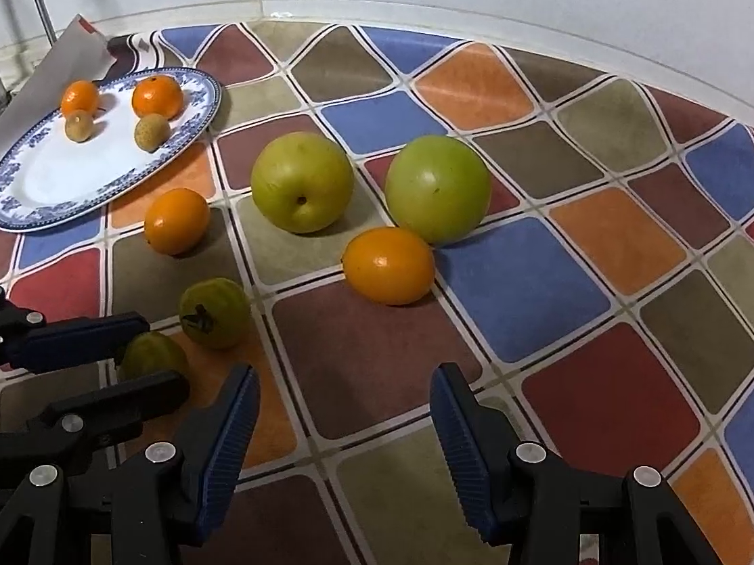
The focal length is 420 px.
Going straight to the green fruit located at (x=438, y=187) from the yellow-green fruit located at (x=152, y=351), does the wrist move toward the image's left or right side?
Right.
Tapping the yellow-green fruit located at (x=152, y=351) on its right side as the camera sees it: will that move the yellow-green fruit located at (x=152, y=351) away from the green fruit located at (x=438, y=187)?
Yes.
